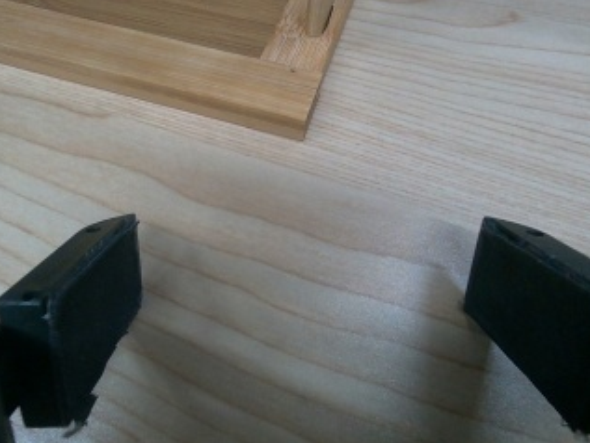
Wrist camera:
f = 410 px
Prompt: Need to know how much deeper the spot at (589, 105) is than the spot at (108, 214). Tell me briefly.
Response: About 29 millimetres.

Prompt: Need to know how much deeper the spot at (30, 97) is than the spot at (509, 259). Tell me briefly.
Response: About 45 millimetres.

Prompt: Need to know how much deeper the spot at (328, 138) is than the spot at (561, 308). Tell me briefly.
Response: About 55 millimetres.

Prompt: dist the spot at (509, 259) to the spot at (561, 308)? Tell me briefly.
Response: It's about 13 millimetres.

